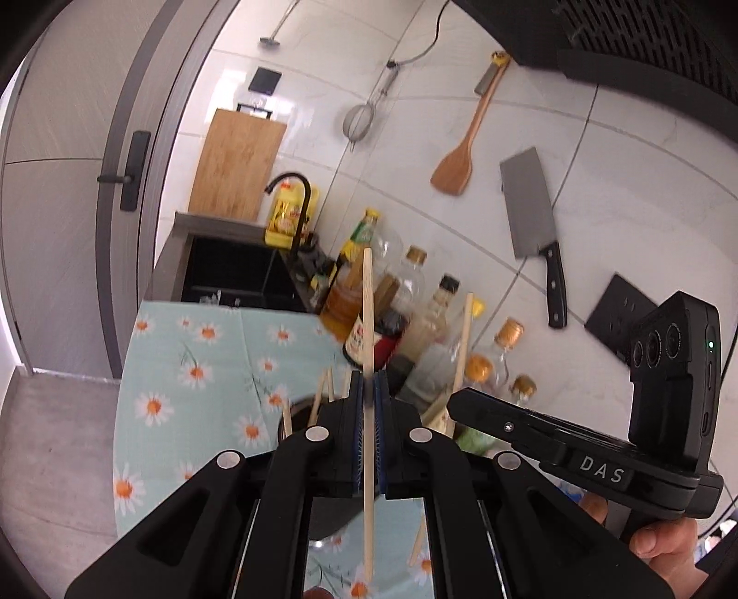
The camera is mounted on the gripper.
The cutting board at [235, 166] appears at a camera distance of 30 inches.
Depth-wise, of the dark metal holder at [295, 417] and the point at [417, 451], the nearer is the point at [417, 451].
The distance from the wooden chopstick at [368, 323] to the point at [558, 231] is 15 inches.
